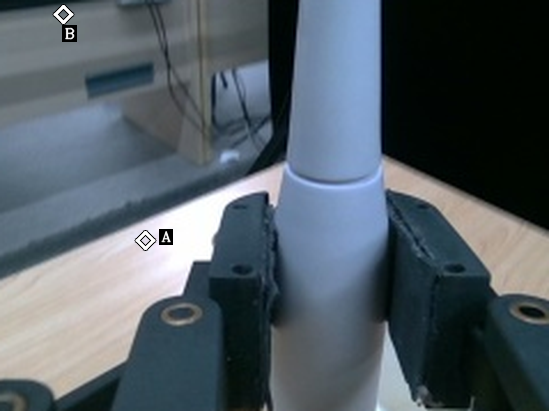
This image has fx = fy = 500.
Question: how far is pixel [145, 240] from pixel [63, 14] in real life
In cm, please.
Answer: 106.8 cm

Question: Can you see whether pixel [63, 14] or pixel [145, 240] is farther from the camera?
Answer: Pixel [63, 14]

